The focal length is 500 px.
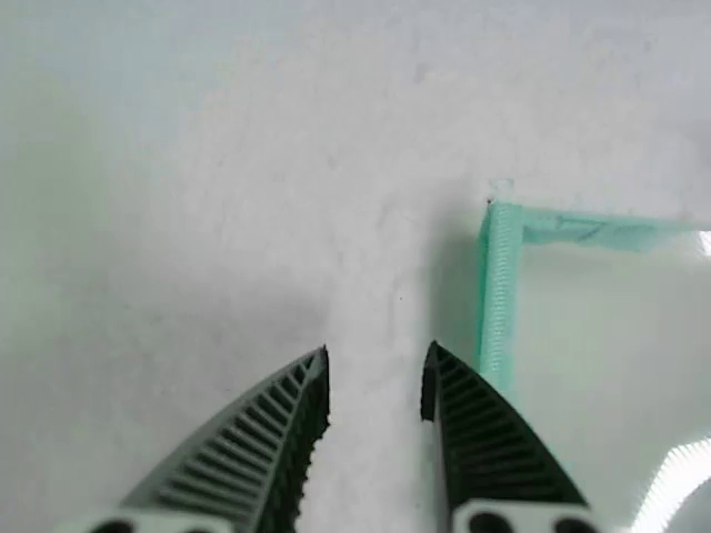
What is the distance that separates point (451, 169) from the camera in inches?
7.71

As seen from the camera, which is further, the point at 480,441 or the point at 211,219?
the point at 211,219

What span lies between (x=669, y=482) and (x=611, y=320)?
0.181 feet

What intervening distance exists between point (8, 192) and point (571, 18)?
239mm

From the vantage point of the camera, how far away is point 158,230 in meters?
0.19

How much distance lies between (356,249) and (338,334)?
0.03 metres

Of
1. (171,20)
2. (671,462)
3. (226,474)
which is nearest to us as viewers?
(226,474)

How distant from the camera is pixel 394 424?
17.2cm

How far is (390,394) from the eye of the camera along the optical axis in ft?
0.57

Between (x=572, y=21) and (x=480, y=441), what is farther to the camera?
(x=572, y=21)

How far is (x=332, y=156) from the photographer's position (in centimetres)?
19.9

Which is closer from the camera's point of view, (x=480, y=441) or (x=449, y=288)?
(x=480, y=441)

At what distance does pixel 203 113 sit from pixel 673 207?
0.613ft

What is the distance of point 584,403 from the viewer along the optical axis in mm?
172

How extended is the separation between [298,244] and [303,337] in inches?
1.38

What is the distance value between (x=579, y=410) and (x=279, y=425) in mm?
117

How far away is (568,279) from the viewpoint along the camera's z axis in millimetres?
184

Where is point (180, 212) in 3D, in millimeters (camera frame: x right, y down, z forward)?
(-69, -21, 194)

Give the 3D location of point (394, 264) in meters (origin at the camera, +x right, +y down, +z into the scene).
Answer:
(0.014, 0.000, 0.187)

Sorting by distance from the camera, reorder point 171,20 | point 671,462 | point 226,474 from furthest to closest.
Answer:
point 171,20
point 671,462
point 226,474

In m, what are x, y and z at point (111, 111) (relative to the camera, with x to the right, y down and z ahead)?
(-0.101, -0.063, 0.206)

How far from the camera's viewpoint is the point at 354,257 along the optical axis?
0.618ft

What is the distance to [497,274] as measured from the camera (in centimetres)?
17.0
